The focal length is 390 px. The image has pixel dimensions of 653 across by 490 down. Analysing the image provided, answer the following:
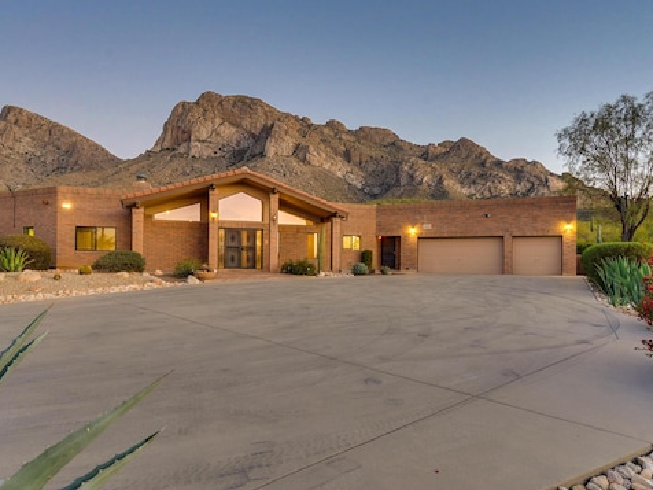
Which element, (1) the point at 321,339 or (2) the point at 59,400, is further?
(1) the point at 321,339

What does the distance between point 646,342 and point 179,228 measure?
19.9 m

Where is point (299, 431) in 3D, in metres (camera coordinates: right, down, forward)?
(-0.21, 1.47, 3.06)

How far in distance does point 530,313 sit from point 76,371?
27.7 feet

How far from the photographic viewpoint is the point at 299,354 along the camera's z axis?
5.35m

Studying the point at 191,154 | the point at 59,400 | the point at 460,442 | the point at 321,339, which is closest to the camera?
the point at 460,442

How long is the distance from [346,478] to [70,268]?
859 inches

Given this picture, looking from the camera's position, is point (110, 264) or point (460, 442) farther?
point (110, 264)

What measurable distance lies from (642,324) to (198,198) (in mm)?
19372

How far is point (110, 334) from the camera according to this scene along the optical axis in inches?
259

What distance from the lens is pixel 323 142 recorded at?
70.8 meters

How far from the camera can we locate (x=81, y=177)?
57874mm

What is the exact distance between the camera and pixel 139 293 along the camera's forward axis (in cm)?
1218

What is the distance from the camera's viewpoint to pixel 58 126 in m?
71.2

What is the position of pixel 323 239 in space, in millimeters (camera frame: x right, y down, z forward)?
(-190, -317, 23759)

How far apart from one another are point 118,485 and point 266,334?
13.9 ft

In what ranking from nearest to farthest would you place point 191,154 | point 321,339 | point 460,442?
point 460,442
point 321,339
point 191,154

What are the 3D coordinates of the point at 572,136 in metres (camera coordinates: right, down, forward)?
(15.31, -6.72, 24.10)

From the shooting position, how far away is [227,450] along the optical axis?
2792 millimetres

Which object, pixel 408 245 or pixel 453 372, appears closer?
pixel 453 372

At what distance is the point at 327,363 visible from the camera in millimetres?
4933

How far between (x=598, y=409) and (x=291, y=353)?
11.6ft

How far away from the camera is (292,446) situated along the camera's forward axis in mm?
2828
